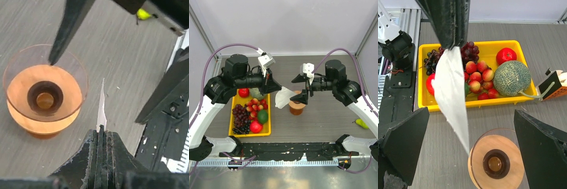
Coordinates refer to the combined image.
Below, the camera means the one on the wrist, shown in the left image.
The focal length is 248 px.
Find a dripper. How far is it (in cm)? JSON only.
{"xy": [44, 96], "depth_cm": 42.0}
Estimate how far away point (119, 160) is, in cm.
9.4
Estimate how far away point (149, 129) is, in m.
0.59
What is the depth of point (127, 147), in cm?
56.3
